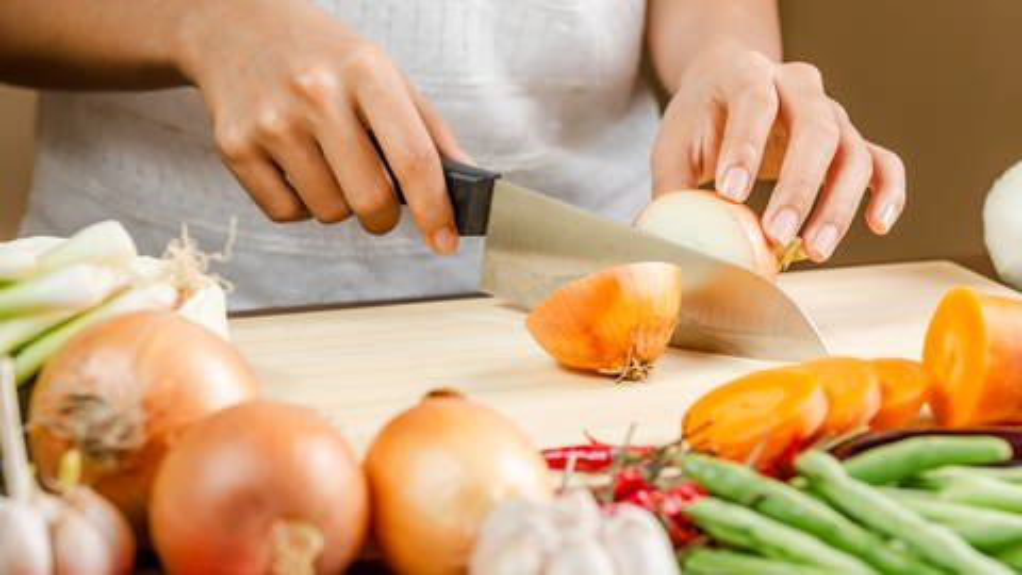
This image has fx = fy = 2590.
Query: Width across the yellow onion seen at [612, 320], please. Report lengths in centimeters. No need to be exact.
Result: 7 centimeters.
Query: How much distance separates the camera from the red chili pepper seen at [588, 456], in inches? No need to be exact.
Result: 44 inches.
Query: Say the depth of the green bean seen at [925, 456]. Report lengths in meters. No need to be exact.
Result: 1.04 meters.
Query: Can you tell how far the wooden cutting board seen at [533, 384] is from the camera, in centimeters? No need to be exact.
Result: 125 centimeters.
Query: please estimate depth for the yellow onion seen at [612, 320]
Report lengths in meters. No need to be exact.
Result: 1.24 meters.
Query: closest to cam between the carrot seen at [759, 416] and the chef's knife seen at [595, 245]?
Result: The carrot.
